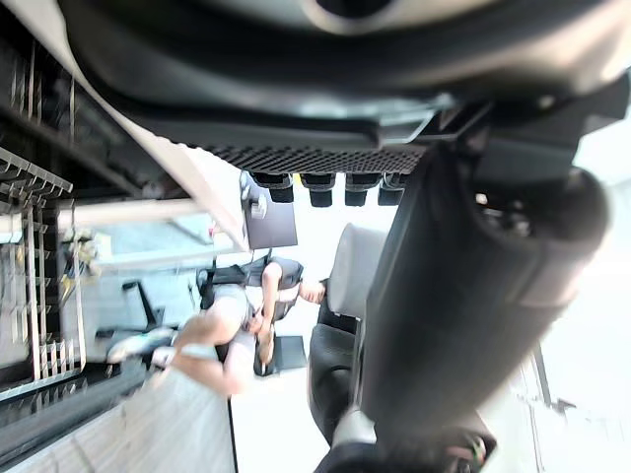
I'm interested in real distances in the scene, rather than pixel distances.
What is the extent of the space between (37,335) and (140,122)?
0.612 metres

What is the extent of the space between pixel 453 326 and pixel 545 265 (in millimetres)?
23

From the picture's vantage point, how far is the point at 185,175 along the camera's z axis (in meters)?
0.406

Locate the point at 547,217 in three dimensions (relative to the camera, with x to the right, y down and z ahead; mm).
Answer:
(37, -6, 51)

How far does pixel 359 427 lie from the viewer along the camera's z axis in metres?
0.237

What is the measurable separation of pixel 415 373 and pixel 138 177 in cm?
53.8

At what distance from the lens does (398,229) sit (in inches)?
2.87

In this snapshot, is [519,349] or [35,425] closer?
[519,349]

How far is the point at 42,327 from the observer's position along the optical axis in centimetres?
47.4

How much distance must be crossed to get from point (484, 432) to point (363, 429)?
3.43 inches

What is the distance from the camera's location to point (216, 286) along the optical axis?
1604 millimetres

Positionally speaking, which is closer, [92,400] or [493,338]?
[493,338]

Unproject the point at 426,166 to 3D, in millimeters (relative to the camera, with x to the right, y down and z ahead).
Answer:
(21, -18, 63)

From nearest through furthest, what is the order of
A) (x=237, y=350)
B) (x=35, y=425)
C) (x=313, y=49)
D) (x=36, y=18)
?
(x=313, y=49), (x=36, y=18), (x=35, y=425), (x=237, y=350)

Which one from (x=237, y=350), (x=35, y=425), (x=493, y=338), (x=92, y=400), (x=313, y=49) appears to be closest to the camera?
(x=313, y=49)

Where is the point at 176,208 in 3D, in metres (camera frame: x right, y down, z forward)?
(-0.327, -0.092, 0.633)

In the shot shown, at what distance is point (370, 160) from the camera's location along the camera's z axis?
0.269 feet

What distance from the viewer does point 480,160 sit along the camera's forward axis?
0.053 metres

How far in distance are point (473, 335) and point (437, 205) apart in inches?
1.20

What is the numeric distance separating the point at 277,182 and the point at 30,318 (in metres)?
0.585

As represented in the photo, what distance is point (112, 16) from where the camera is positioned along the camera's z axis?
0.040m

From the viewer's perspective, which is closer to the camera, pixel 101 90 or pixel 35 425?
pixel 101 90

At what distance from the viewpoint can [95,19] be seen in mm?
41
